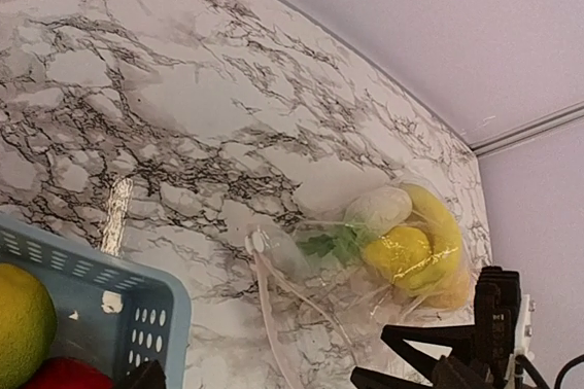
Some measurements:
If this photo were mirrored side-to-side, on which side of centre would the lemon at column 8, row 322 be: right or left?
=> right
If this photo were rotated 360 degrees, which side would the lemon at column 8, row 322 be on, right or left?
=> left
